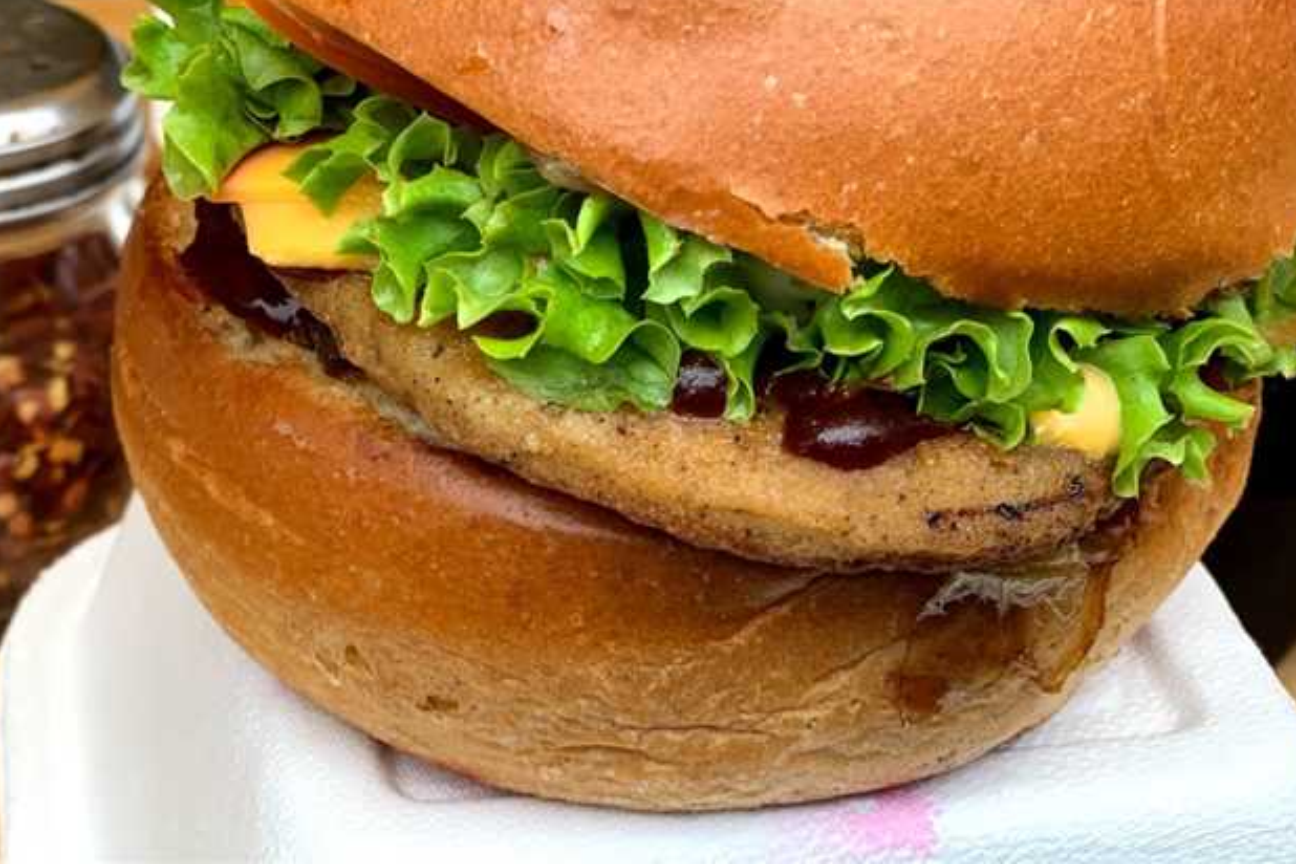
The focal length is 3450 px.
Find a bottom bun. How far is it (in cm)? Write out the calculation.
Pixel: (586, 592)
Opposite edges: (141, 483), (1064, 701)
Span in pixels = sqrt((1064 - 141)**2 + (701 - 483)**2) = 948 px
Real span ~ 10.7 cm
Depth = focal length * real span / span in pixels = 3450 * 10.7 / 948 = 38.9 cm
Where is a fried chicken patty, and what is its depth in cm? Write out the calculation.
Pixel: (714, 462)
Opposite edges: (168, 235), (1074, 537)
Span in pixels = sqrt((1074 - 168)**2 + (537 - 235)**2) = 955 px
Real span ~ 10.4 cm
Depth = focal length * real span / span in pixels = 3450 * 10.4 / 955 = 37.6 cm
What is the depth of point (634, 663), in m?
0.383
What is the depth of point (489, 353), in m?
0.369
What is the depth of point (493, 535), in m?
0.381
